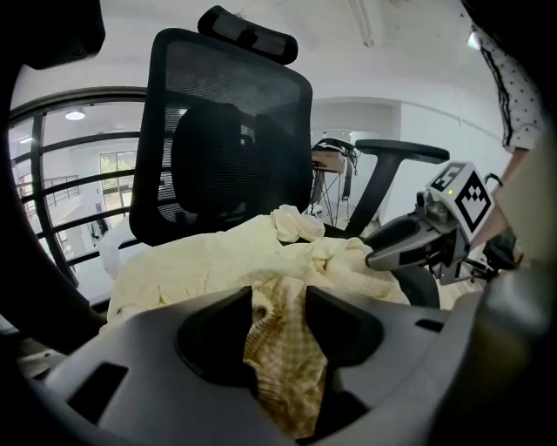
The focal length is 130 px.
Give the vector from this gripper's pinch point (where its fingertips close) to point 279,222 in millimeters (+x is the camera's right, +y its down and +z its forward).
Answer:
(0, -52, 205)

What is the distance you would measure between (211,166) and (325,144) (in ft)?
2.18

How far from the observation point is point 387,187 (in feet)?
0.93

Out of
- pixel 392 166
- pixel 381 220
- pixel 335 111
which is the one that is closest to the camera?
pixel 392 166

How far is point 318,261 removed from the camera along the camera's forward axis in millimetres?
189

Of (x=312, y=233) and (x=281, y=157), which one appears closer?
(x=312, y=233)

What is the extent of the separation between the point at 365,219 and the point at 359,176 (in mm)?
3985

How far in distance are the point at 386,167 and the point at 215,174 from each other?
41.8 centimetres

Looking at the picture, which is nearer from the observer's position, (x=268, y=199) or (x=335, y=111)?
(x=268, y=199)

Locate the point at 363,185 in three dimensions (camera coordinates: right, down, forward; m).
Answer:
(2.525, -1.042, 3.335)

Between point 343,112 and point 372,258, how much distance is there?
426.3cm

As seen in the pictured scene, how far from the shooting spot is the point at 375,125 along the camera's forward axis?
2583 millimetres

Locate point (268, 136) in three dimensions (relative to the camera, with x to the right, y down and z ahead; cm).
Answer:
(-2.1, -23.1, 31.7)

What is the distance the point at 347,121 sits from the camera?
2.95m

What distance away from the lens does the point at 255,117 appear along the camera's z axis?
0.938 feet

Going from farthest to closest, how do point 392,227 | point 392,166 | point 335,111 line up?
point 335,111, point 392,166, point 392,227

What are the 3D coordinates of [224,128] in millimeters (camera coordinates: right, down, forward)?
(-115, -210, 247)

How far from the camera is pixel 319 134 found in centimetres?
383.0

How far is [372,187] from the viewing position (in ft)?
1.01

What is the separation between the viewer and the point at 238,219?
1.054 feet

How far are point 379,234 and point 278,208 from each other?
0.27 meters

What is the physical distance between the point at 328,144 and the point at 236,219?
2.199 feet

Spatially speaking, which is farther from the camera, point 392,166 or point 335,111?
point 335,111

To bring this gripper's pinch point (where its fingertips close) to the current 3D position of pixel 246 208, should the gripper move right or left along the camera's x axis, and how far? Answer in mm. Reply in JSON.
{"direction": "left", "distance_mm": 83}

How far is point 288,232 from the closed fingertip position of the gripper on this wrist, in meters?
0.20

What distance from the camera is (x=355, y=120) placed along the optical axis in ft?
9.09
